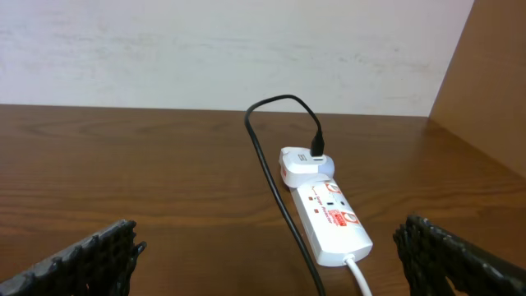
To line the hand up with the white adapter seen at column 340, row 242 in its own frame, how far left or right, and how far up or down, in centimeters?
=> 8.4 centimeters to the right and 13.6 centimeters down
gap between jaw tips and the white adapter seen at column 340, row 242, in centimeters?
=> 21.4 centimeters
